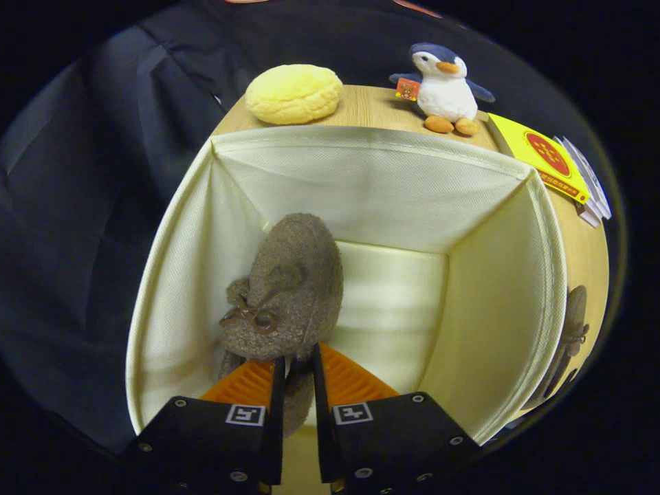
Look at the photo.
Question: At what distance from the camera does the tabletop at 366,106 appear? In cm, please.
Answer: 35.9 centimeters.

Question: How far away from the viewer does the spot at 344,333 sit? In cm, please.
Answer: 22.0 centimeters.

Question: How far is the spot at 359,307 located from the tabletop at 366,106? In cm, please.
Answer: 41.3 centimeters.

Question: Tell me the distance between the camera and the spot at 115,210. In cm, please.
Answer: 41.3 centimeters.

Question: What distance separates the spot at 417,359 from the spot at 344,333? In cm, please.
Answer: 9.1 centimeters.

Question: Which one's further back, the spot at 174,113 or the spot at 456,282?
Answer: The spot at 174,113.

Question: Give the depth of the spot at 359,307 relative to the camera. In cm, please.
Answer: 22.8 centimeters.

